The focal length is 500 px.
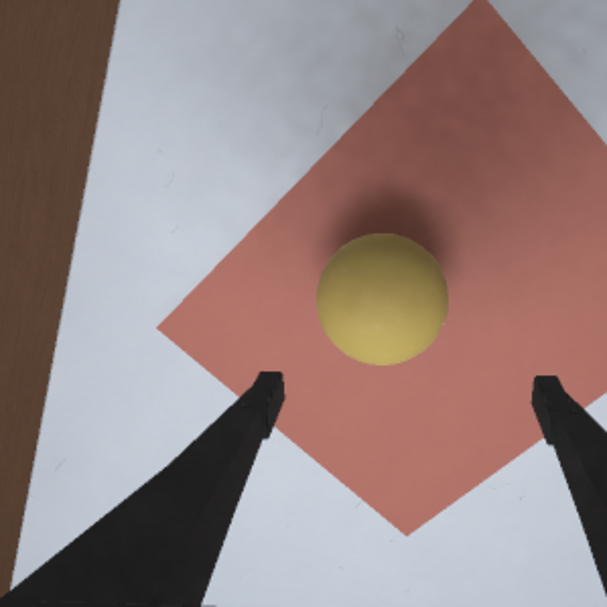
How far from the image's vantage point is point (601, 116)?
0.736 ft

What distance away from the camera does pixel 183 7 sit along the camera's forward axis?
25.0 centimetres

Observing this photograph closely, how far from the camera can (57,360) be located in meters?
0.350

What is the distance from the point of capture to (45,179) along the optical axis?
1.299 m

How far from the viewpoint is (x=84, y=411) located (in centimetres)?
36.2

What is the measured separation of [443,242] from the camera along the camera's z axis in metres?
0.266
